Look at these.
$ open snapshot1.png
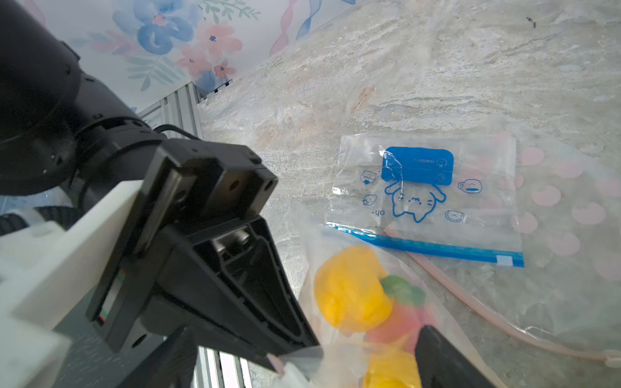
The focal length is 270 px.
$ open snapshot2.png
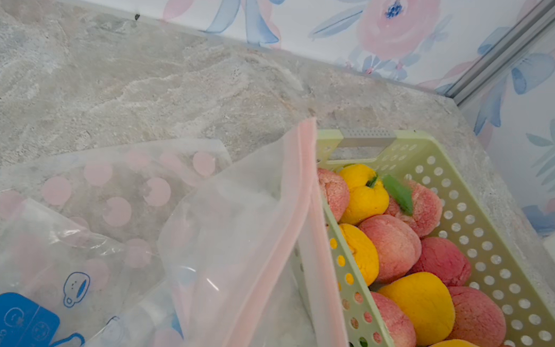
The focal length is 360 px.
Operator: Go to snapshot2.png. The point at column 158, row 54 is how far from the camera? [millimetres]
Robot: 446 millimetres.
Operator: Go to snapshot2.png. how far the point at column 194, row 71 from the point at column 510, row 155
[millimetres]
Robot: ~596 millimetres
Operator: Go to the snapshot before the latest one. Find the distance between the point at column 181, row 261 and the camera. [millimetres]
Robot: Roughly 110 millimetres.
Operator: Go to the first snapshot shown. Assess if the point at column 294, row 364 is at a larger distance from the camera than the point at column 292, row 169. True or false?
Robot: false
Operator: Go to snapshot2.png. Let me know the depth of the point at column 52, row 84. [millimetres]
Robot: Roughly 337 millimetres.
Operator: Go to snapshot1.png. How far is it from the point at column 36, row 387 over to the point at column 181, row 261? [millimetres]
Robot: Approximately 51 millimetres.
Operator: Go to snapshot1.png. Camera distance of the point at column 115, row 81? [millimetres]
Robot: It's about 574 millimetres away.
